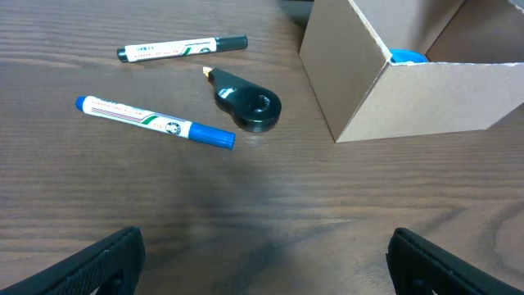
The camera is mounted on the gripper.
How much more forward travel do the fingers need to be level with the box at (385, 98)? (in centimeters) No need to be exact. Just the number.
14
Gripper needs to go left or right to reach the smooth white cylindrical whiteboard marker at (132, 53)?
left
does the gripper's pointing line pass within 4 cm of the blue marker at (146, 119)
No.
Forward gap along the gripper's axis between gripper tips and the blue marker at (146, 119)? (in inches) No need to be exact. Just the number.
6
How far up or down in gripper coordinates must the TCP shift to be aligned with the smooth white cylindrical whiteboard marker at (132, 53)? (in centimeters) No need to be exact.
up 4
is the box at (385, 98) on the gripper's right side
Yes.
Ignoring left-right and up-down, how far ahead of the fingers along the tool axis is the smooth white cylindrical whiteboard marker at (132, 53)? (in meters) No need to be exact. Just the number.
0.21
